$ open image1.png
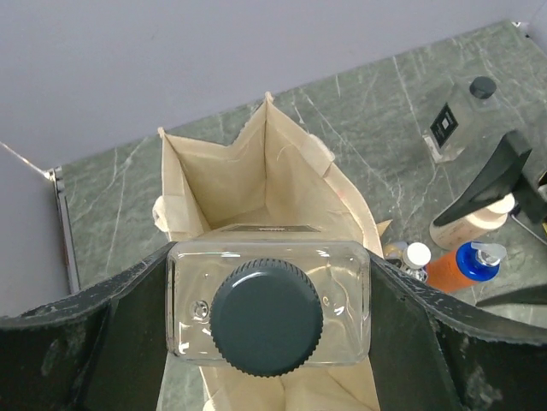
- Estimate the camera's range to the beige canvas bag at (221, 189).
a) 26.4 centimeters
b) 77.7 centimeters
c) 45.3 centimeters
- c)
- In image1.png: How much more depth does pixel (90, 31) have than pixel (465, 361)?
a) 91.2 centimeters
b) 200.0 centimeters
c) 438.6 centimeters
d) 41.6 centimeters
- d)
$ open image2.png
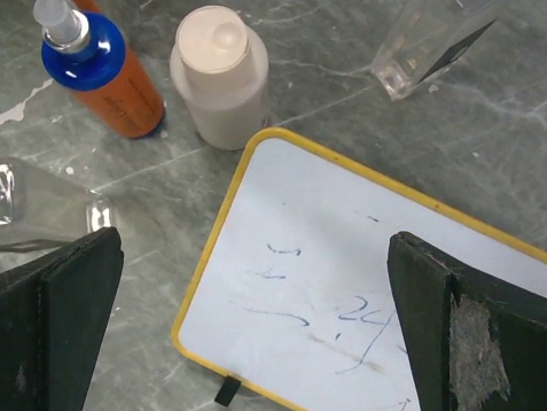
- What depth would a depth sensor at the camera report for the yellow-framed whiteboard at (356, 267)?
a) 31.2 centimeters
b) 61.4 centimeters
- a)
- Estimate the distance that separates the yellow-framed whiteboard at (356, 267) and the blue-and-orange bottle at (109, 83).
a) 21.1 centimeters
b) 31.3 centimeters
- a)
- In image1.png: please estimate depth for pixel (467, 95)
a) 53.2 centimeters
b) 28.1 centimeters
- a)
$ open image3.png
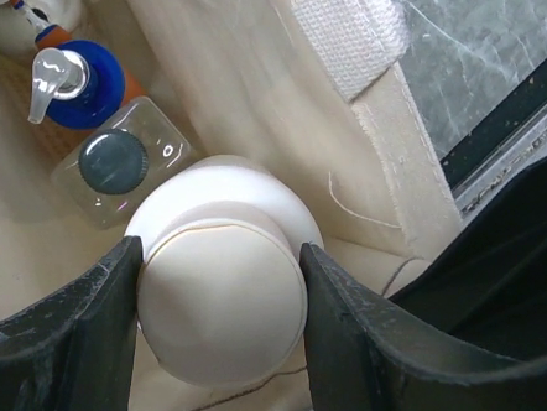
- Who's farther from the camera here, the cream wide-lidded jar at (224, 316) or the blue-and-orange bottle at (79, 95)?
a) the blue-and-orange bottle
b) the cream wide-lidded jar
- a)
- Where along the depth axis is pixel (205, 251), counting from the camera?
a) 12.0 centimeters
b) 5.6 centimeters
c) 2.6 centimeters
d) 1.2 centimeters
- a)
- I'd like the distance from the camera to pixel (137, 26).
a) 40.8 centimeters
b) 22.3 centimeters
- a)
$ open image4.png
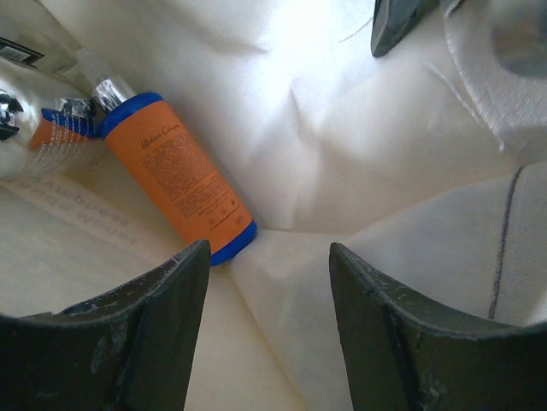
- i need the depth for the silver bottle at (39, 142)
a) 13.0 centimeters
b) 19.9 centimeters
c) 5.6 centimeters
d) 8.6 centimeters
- b)
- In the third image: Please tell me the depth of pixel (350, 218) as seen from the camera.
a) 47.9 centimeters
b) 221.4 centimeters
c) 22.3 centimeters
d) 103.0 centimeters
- c)
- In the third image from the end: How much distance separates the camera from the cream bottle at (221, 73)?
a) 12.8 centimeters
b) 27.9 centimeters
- b)
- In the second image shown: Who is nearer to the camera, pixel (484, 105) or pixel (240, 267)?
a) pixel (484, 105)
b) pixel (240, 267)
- b)
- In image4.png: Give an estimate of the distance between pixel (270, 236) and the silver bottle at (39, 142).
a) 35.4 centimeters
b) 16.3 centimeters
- b)
